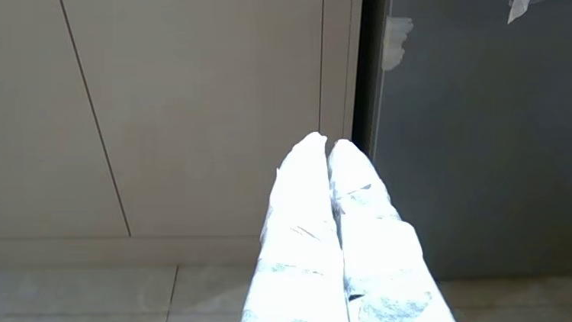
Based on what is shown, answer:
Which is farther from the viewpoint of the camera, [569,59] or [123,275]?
[123,275]

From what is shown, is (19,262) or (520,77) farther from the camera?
(19,262)

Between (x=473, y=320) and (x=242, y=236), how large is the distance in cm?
58.7

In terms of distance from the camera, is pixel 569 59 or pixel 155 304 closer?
pixel 569 59

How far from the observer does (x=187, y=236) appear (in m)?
1.232

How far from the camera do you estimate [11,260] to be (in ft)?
4.173

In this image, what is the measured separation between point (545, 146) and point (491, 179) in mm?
120

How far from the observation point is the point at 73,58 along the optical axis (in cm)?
93.2

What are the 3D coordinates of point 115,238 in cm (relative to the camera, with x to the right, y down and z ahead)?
(-42.4, 19.4, 122.9)

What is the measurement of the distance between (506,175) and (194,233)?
72.6 centimetres

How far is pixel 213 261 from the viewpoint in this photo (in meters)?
1.290

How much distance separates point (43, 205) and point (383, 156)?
786 millimetres

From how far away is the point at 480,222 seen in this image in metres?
1.109

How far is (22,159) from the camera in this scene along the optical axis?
42.30 inches

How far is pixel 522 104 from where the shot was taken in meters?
0.922

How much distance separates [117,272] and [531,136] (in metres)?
1.020

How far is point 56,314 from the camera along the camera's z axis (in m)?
1.176

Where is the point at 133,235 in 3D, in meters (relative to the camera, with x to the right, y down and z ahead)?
(-0.378, 0.185, 1.223)

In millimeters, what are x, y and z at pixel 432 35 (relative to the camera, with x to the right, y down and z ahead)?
(242, -206, 834)

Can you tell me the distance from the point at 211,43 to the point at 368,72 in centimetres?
29.6

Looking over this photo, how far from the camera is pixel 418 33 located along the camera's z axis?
834 millimetres
